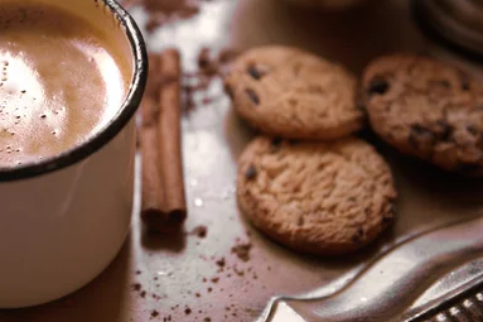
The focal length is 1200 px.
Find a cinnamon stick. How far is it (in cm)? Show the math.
Position in the image: (162, 145)
Opposite edges: (162, 230), (165, 51)
Apparent span = √((165 - 162)² + (230 - 51)²) = 179 px
Physical span ≈ 5.8 cm
Distance from the camera = focal length × physical span / apparent span = 1200 × 5.8 / 179 = 38.9 cm
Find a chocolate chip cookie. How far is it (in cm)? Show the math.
Position in the image: (315, 193)
Opposite edges: (237, 179), (394, 206)
Apparent span = √((394 - 237)² + (206 - 179)²) = 159 px
Physical span ≈ 4.9 cm
Distance from the camera = focal length × physical span / apparent span = 1200 × 4.9 / 159 = 37.0 cm
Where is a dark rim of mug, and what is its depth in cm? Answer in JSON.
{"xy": [19, 169], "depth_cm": 30.2}
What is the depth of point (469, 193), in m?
0.380
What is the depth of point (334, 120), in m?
0.381
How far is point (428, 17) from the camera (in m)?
0.435
